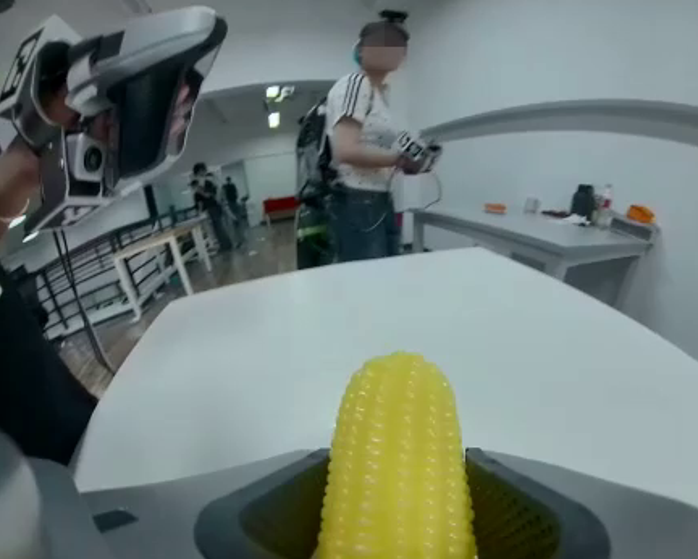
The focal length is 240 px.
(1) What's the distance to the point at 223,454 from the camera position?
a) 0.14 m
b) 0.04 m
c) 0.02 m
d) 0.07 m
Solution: a)
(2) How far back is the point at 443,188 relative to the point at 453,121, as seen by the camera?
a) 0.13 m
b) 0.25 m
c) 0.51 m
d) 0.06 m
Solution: c)
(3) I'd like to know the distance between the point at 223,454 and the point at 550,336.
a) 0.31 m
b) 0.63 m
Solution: a)
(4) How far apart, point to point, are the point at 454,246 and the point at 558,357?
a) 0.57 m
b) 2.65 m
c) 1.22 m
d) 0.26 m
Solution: b)
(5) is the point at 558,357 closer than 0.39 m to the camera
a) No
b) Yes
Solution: b)
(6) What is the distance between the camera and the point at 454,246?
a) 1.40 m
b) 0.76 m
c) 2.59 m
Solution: c)
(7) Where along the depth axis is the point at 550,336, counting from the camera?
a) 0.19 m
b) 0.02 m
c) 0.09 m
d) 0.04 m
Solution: a)
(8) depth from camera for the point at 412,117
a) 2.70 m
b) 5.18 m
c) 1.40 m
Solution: a)
